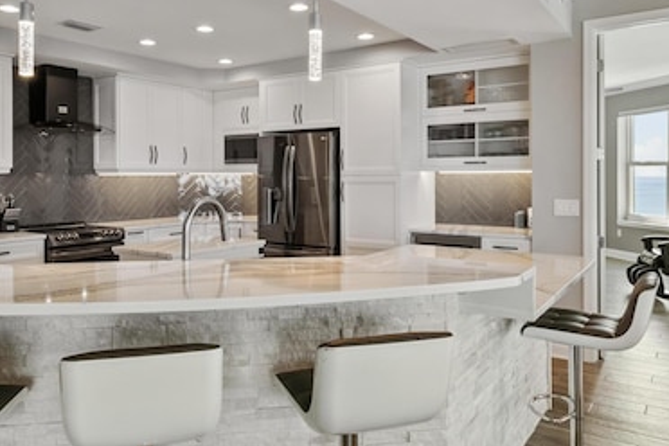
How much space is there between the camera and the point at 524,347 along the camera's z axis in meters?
2.98

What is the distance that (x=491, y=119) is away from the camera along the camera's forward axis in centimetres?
464

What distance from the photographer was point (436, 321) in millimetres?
2014

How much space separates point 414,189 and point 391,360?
3596mm

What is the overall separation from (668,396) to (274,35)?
3.62m

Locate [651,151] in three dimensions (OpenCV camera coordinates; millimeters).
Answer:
(4631, -1080, 8912)

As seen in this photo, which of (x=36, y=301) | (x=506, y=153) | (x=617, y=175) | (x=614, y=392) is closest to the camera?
(x=36, y=301)

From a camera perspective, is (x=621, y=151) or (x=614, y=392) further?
(x=621, y=151)

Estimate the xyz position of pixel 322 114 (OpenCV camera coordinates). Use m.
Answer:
(-0.12, -1.01, 5.24)

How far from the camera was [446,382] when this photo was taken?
1724 mm

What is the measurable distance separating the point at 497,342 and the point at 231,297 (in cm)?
150

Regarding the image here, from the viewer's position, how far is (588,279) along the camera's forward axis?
162 inches

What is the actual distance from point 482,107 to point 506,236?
1.04 meters

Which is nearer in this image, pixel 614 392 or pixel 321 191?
pixel 614 392

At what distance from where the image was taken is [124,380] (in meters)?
1.39

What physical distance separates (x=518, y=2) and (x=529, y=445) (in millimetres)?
2303

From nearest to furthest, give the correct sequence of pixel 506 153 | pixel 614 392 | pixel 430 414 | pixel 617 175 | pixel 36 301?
pixel 36 301 < pixel 430 414 < pixel 614 392 < pixel 506 153 < pixel 617 175

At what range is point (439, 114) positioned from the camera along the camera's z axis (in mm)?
4883

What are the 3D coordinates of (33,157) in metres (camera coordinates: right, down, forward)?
(-2.68, -0.58, 4.78)

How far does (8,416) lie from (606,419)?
3017 millimetres

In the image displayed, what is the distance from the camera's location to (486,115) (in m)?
4.66

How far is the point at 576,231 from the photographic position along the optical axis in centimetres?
411

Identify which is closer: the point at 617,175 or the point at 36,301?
the point at 36,301
